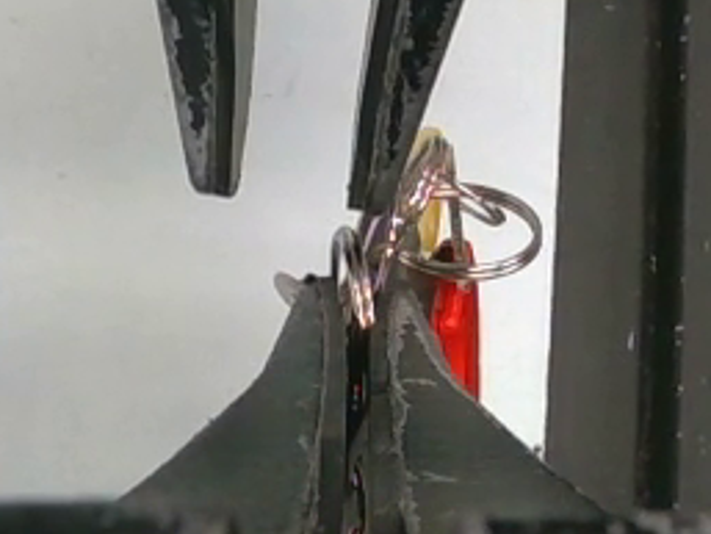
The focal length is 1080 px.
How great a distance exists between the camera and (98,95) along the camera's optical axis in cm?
35.7

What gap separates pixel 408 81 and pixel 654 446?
10.11 inches

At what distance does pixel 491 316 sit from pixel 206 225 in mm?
97

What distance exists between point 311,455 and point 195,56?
50mm

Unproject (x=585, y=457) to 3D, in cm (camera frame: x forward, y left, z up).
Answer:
(34.8, -7.3, -6.0)

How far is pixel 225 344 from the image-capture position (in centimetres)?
34.5

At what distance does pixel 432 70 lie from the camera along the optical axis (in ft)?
0.40

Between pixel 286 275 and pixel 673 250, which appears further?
pixel 673 250

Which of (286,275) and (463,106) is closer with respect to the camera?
(286,275)

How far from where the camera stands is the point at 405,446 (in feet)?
0.31

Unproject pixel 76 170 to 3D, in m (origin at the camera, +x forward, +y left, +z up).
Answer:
(0.352, 0.091, 0.032)

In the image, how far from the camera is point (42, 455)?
0.34m

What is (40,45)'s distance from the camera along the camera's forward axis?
14.10 inches

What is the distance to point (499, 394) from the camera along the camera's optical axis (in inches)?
13.60

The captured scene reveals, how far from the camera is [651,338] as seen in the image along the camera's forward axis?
1.174 feet

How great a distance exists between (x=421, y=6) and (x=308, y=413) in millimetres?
45

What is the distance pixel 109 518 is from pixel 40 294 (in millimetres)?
322

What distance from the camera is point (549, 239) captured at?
359mm

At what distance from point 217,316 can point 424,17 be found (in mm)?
241

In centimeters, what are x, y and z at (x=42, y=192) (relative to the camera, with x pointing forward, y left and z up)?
(35.0, 10.1, 2.4)
